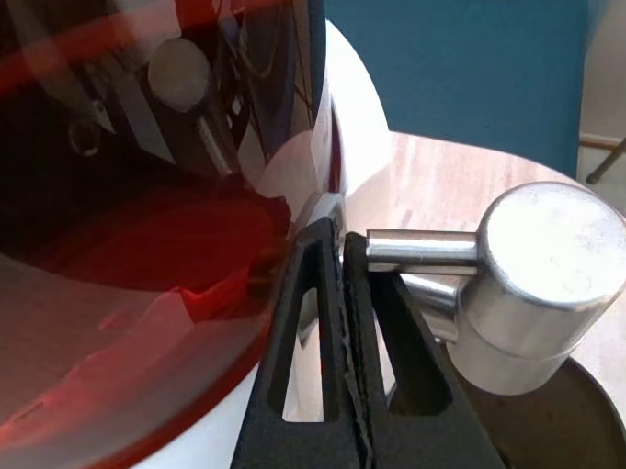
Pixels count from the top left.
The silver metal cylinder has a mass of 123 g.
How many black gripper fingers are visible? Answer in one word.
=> Two
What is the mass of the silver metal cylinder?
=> The silver metal cylinder has a mass of 123 g.
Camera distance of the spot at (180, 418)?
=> About 11.5 cm from the camera.
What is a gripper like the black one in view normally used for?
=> Grasping and holding objects.
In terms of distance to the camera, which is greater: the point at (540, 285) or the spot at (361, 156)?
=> I think the spot at (361, 156).
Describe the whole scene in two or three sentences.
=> A black gripper is close to a large, shiny red object with a curved surface that reflects its surroundings. To the right is a silver metal cylinder with metal rods joined to its side, above a dark round-edged item. A pale wooden surface and a teal panel are visible behind them.
